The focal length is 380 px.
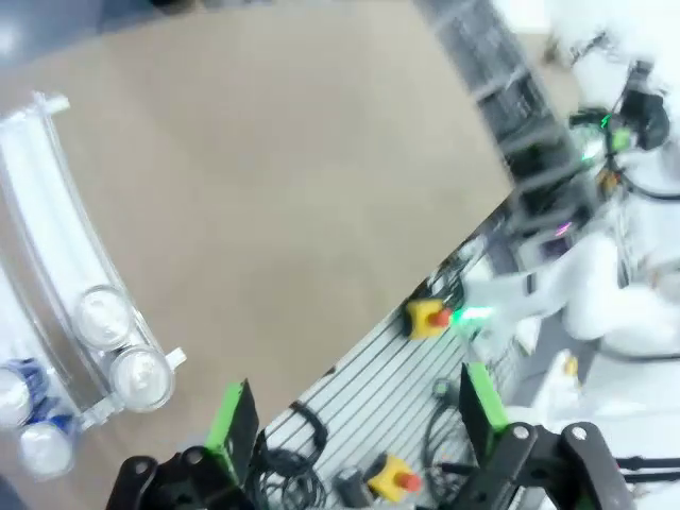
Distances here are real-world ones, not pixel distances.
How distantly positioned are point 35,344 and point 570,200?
2.992 metres

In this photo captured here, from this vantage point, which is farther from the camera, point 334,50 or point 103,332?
point 334,50

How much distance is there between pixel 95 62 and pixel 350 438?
2.566 feet

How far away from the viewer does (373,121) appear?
0.684m

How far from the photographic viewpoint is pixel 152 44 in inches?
17.47

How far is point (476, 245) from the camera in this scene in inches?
40.64

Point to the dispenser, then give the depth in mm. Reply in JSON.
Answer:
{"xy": [53, 213], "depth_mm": 351}

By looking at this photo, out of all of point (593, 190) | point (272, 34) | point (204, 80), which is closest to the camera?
point (204, 80)

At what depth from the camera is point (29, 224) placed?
1.086 ft

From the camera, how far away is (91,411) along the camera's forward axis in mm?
347

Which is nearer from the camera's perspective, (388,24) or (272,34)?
(272,34)

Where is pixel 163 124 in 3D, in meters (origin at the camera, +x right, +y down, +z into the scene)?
(-0.249, -0.202, 0.450)

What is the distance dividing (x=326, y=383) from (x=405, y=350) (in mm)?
216

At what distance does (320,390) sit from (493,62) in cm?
358.3

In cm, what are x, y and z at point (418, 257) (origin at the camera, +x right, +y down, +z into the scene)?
(13.0, -3.1, 70.2)

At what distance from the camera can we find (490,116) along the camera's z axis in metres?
3.065

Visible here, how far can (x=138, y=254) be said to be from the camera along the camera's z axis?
0.416 meters

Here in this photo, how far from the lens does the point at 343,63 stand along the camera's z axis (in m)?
0.662
